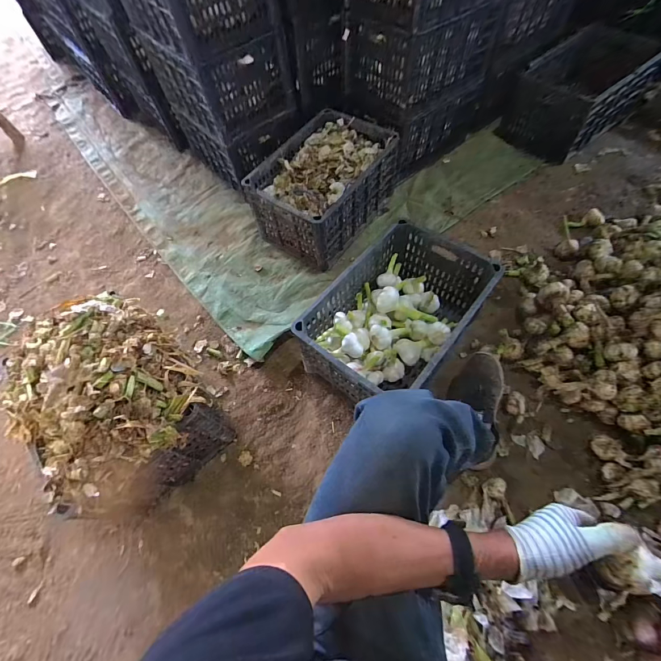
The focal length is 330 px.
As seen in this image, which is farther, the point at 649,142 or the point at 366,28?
the point at 649,142

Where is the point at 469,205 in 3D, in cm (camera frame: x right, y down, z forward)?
(52.2, -46.9, 124.3)

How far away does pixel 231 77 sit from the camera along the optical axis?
38.53 inches

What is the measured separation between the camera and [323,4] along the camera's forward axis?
3.374 ft

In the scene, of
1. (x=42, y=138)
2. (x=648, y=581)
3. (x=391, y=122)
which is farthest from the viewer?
(x=42, y=138)

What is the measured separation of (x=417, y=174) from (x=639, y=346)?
94.8cm

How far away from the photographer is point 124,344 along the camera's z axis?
68.1 cm

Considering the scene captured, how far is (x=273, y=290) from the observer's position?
1.075 meters

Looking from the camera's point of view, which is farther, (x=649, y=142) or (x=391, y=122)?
(x=649, y=142)

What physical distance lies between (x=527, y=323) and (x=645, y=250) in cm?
38.9

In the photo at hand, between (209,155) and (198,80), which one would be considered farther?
(209,155)

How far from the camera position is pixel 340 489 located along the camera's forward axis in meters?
0.404

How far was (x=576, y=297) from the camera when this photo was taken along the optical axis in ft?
3.081

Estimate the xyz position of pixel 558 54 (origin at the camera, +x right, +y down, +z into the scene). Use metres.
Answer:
(0.872, -1.055, 1.264)

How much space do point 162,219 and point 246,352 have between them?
74.0 centimetres

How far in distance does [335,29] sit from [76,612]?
1.746 meters

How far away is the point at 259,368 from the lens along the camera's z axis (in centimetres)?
96.5

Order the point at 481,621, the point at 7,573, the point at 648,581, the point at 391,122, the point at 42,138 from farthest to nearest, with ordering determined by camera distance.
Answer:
the point at 42,138 → the point at 391,122 → the point at 7,573 → the point at 481,621 → the point at 648,581

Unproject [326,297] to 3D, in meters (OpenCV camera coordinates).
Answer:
(-0.010, -0.079, 0.786)

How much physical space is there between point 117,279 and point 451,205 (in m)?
1.262

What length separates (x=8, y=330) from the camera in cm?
115.0

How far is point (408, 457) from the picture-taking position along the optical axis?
376 mm

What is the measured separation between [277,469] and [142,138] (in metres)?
1.720
